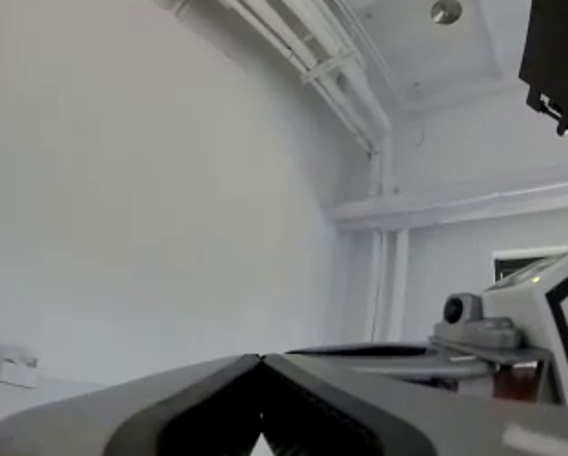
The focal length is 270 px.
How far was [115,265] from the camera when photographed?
1.026 metres

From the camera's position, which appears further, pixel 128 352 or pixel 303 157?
pixel 303 157

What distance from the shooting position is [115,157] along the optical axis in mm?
1039

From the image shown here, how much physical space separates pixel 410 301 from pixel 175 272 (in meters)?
1.626

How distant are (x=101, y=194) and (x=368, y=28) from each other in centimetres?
220.8

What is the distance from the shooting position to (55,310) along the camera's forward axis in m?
0.831

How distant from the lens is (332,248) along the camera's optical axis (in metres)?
2.200

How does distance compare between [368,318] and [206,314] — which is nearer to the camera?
[206,314]

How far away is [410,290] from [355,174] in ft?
3.577

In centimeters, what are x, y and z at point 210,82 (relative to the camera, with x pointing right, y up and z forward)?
(-41.7, 84.5, 143.4)

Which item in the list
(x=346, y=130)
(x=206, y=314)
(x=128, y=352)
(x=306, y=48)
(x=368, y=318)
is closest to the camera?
(x=128, y=352)

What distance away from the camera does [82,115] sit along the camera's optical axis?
92.8 cm

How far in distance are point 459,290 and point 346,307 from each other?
0.863 m

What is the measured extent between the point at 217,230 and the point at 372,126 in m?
1.569

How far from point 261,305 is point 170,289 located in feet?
1.958

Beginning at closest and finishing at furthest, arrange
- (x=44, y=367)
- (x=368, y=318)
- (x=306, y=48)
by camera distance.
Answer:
(x=44, y=367), (x=306, y=48), (x=368, y=318)

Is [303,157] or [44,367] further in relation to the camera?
[303,157]

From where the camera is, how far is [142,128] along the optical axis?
3.721ft

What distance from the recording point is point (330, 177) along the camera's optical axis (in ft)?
7.405

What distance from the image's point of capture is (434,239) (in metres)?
1.970

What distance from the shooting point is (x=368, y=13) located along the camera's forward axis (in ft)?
5.670

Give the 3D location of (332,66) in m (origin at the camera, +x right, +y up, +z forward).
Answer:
(0.333, 1.043, 1.625)

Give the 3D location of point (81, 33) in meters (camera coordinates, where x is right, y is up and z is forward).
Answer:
(-0.921, 0.900, 0.892)
